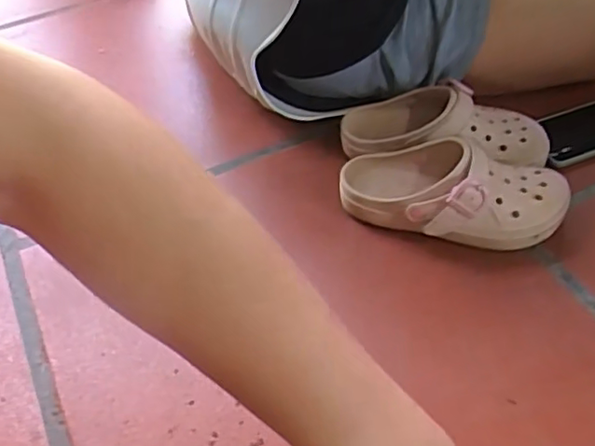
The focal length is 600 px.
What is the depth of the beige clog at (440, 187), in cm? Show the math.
Edges: (343, 165), (566, 214)
Actual span ≈ 25.2 cm
Span in the image = √((566 − 343)² + (214 − 165)²) = 228 px
Distance = focal length × actual span ÷ span in the image = 600 × 25.2 ÷ 228 = 66.3 cm
